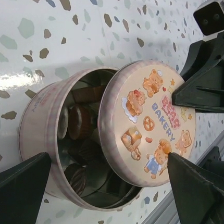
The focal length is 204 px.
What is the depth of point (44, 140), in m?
0.15
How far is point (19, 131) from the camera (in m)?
0.19
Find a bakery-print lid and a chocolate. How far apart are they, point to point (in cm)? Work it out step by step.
Bakery-print lid: pixel (149, 124), depth ≈ 18.8 cm
Chocolate: pixel (79, 121), depth ≈ 20.3 cm
Offset in the image plane ≈ 6.8 cm
Depth offset = 20.3 − 18.8 = 1.5 cm
Distance = √(offset in the image plane² + depth offset²) = √(6.8² + 1.5²) = 7.0 cm
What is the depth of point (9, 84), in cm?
18.6
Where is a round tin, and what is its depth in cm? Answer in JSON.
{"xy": [35, 137], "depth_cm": 16.1}
